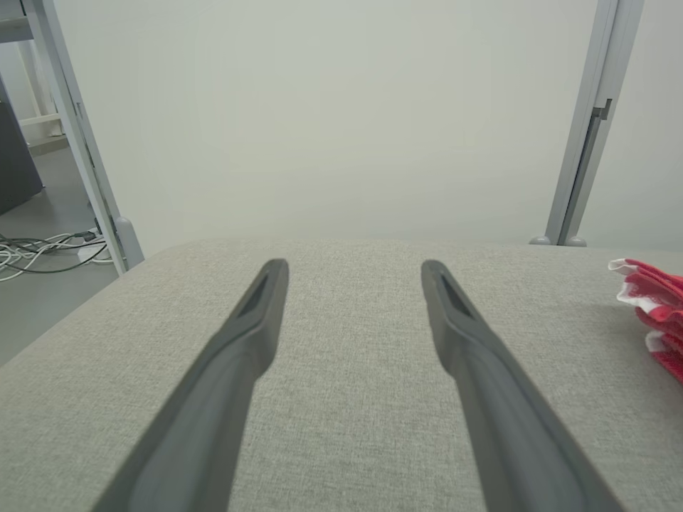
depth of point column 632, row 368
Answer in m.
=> 0.227
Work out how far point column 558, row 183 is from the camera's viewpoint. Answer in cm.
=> 62.7
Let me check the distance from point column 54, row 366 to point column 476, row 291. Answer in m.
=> 0.362
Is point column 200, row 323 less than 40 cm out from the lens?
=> Yes
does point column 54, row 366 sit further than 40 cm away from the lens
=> No
